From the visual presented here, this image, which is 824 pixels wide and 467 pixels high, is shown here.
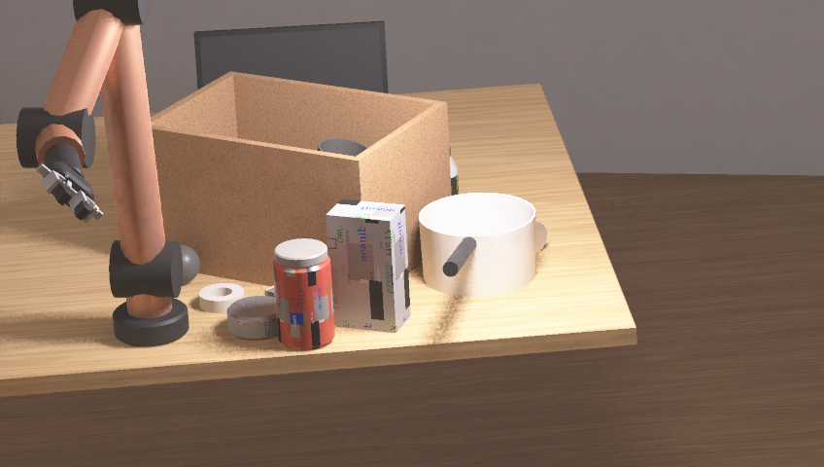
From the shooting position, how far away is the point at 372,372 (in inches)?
228.27

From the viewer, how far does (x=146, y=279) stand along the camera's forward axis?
4.090m

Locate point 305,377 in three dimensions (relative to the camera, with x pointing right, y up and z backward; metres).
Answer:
(-0.210, -0.282, -5.792)

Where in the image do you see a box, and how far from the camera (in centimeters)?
(368, 265), 409.6 centimeters

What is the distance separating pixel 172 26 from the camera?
6.767 m

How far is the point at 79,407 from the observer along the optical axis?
571.6 centimetres

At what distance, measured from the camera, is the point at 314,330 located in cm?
406.8

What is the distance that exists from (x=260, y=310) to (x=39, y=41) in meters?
2.838

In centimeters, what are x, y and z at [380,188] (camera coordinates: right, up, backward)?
(-4.5, 6.5, -420.4)

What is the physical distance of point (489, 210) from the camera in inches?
171.15

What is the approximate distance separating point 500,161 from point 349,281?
675 millimetres

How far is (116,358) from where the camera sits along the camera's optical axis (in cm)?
408.9

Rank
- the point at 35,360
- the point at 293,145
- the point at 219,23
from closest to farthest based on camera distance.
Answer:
1. the point at 35,360
2. the point at 293,145
3. the point at 219,23

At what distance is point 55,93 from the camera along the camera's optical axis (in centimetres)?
388.8

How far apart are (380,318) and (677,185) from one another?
2611 mm

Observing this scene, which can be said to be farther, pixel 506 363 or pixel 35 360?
pixel 506 363

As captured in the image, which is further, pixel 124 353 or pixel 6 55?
pixel 6 55

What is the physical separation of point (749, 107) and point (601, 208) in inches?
16.40
